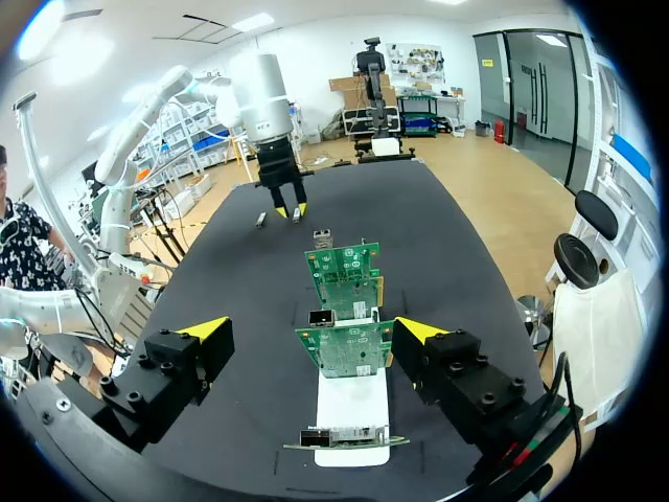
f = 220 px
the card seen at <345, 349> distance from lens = 15.0 cm.
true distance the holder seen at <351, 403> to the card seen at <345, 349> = 10.8 cm.
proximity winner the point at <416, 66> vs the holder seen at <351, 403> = The holder seen at <351, 403>.
